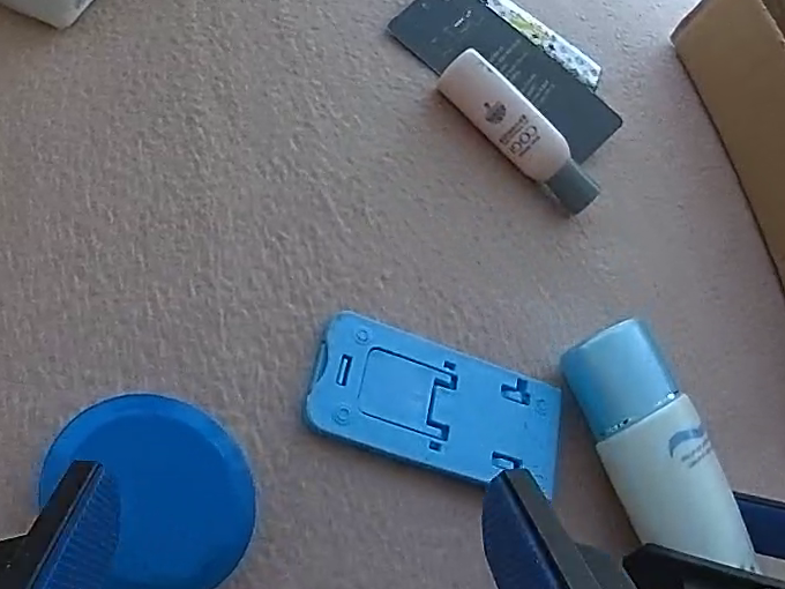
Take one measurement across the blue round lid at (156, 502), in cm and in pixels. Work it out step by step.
True span ≈ 4.9 cm
Endpoints: (92, 405), (214, 588)
Span in pixels = √((214 − 92)² + (588 − 405)²) = 220 px
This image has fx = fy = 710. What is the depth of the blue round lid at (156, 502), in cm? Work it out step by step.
Distance from the camera = focal length × true span / span in pixels = 710 × 4.9 / 220 = 15.8 cm
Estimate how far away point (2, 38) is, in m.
0.206
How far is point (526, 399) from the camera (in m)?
0.202
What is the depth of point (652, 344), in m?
0.205
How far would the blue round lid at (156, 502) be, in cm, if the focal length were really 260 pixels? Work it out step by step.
Distance from the camera = focal length × true span / span in pixels = 260 × 4.9 / 220 = 5.8 cm
